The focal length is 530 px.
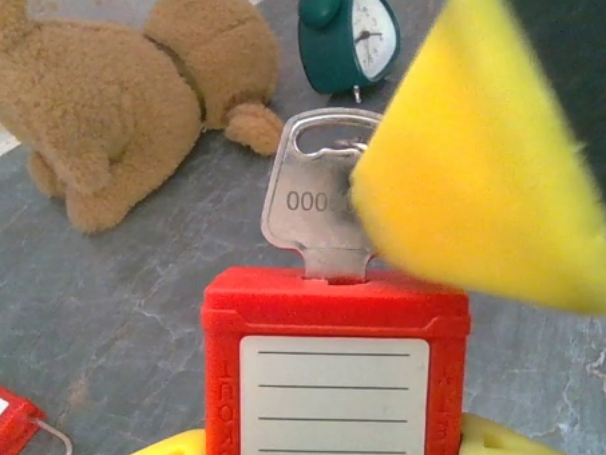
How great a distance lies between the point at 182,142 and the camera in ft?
1.409

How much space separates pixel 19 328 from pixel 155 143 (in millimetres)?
161

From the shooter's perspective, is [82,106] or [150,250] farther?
[150,250]

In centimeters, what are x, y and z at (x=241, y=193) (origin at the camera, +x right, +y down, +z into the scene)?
(-4.7, -2.6, 40.7)

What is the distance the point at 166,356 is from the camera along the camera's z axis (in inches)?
12.11

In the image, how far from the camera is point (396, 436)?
7.1 centimetres

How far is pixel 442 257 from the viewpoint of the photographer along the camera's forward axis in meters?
0.064

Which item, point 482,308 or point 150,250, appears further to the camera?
point 150,250

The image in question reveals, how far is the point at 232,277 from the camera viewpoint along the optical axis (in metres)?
0.080

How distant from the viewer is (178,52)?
428mm

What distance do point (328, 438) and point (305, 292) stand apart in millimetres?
20

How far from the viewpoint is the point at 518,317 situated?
26.8 centimetres

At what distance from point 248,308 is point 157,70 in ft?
1.196

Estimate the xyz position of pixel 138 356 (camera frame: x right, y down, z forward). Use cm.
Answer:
(-9.7, 7.7, 31.2)

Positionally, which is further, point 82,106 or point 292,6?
point 292,6

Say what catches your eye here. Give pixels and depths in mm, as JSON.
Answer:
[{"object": "red padlock", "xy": [335, 419], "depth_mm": 71}, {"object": "silver key", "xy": [313, 204], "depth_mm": 83}]

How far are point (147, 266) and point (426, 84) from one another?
342 millimetres

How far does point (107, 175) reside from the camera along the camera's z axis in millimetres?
381
